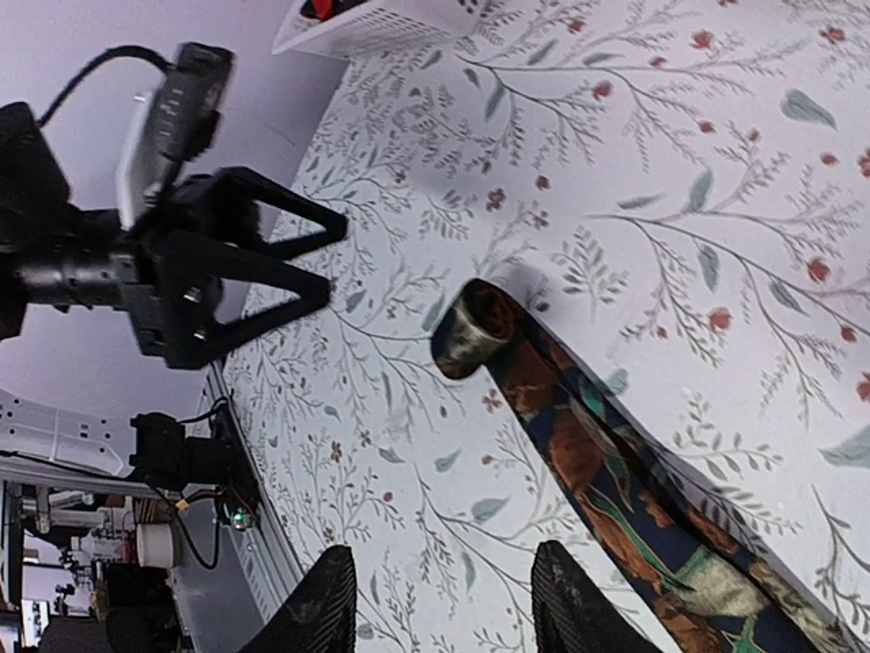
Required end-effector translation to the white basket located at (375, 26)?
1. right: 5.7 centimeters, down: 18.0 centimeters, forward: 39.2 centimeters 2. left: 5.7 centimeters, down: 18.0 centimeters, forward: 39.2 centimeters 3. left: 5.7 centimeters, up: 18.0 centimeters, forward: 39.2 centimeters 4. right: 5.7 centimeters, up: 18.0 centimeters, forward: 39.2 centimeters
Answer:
3
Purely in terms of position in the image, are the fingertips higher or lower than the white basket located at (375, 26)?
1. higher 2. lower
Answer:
2
